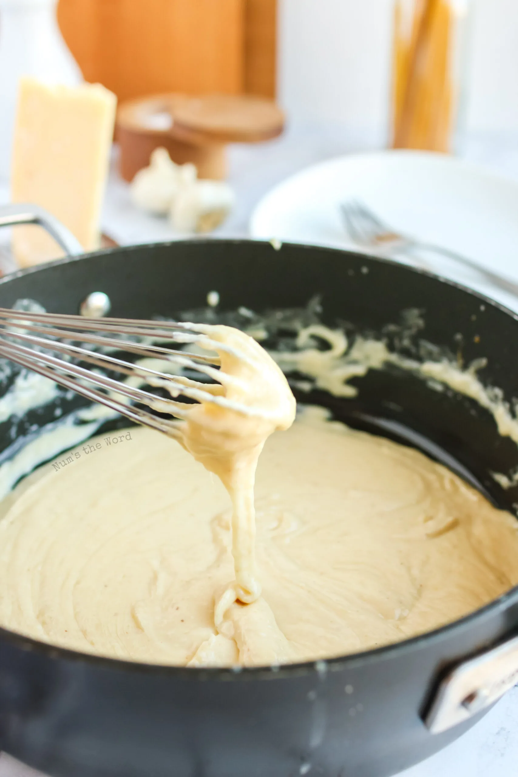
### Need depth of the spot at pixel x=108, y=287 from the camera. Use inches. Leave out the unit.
26.5

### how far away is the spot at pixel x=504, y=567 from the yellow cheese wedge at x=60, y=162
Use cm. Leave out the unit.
40.5

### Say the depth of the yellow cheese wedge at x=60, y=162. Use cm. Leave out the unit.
77.6

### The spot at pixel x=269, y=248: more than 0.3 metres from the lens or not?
Yes

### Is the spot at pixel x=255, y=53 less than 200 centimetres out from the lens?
Yes

